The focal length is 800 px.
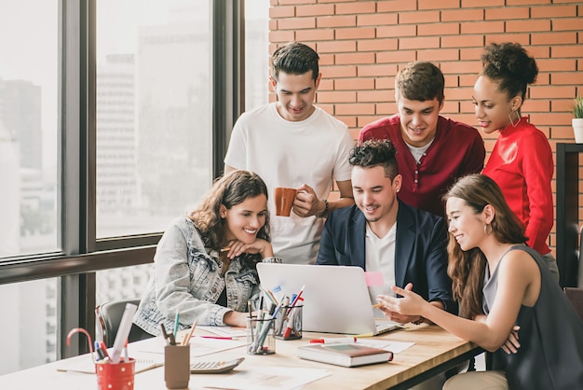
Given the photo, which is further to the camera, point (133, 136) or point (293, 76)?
point (133, 136)

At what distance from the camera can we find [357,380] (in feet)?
7.11

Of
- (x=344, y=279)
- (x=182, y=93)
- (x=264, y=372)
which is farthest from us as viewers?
(x=182, y=93)

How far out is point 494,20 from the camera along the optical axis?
191 inches

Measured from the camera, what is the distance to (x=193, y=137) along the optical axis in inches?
201

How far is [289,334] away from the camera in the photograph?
2713 mm

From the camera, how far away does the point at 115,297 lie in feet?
14.1

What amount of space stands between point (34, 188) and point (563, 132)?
118 inches

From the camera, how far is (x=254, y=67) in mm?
5555

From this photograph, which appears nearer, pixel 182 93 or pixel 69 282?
pixel 69 282

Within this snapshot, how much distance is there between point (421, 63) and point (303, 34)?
2.16 meters

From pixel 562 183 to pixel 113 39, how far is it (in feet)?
8.15

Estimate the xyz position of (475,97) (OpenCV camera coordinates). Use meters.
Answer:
(0.80, -0.42, 3.46)

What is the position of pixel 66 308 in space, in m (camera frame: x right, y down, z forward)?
(-1.11, 0.56, 3.94)

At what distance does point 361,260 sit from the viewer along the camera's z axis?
3195 millimetres

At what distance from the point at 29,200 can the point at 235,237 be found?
112 centimetres

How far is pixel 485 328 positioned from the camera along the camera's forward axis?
2678 mm

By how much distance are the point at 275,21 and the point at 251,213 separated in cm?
262

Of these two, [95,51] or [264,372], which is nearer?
[264,372]

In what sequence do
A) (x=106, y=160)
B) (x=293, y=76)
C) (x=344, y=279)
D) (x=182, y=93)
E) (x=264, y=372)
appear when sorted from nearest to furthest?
(x=264, y=372)
(x=344, y=279)
(x=293, y=76)
(x=106, y=160)
(x=182, y=93)

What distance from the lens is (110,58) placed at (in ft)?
13.9

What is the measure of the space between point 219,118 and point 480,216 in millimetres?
2759

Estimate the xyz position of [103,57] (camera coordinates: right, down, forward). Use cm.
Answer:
(-98, -72, 419)
